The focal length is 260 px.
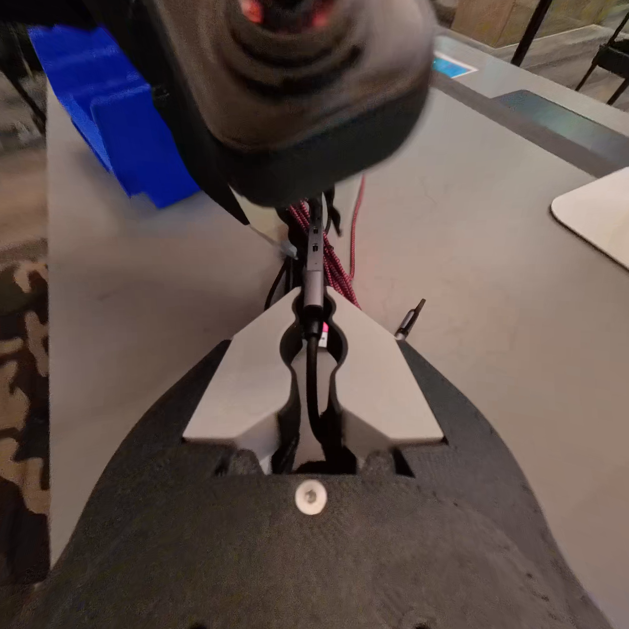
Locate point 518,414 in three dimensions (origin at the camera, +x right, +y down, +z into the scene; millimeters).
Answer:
(138, 67, 178)

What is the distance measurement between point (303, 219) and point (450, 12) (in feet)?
13.07

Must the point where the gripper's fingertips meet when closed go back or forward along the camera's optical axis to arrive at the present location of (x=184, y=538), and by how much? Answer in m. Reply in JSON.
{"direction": "back", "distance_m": 0.108}

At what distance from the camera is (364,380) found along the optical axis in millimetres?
79

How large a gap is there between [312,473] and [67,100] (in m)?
0.48

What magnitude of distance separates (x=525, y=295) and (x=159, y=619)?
0.28 meters

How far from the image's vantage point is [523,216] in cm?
27.8

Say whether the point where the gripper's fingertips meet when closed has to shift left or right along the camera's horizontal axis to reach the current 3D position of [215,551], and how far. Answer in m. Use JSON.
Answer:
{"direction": "left", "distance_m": 0.017}

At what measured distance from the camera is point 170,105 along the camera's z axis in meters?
0.10

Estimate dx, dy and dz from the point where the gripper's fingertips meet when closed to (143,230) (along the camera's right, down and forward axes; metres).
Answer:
(-0.178, -0.072, 0.121)

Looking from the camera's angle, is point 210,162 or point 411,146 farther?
point 411,146

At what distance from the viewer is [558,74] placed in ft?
6.80

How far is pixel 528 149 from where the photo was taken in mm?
340

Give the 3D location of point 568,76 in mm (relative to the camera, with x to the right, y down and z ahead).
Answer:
(1971, -1849, 2050)

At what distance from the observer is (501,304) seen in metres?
0.22

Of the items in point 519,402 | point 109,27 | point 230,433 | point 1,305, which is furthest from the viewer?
point 1,305

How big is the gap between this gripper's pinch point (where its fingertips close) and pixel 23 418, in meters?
0.28

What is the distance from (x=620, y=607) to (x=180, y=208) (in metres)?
0.43

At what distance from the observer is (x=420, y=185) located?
0.31 meters

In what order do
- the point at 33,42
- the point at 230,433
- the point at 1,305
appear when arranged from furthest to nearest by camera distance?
1. the point at 33,42
2. the point at 1,305
3. the point at 230,433

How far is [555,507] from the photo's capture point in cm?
15.2

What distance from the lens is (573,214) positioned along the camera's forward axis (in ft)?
0.89

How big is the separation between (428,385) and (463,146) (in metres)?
0.40

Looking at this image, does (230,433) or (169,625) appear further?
(230,433)

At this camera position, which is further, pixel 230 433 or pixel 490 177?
pixel 490 177

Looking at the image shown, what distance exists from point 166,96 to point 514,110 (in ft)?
1.67

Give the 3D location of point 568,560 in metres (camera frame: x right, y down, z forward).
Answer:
(0.135, 0.130, 0.140)
